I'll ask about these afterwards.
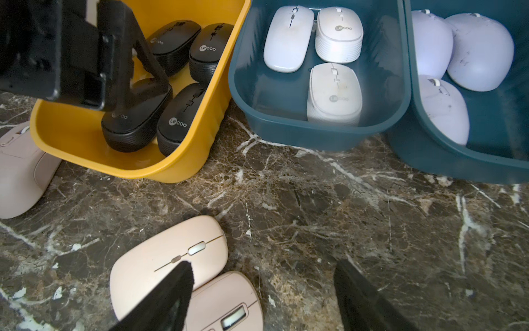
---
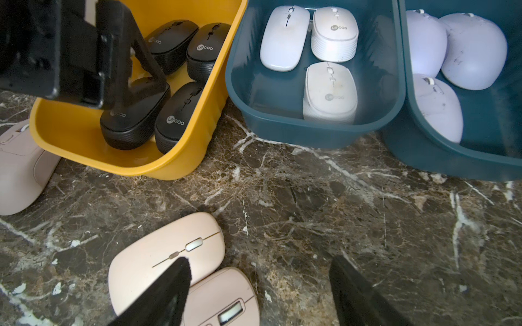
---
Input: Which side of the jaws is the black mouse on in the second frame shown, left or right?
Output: left
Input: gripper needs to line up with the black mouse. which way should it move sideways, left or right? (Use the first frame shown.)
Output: left
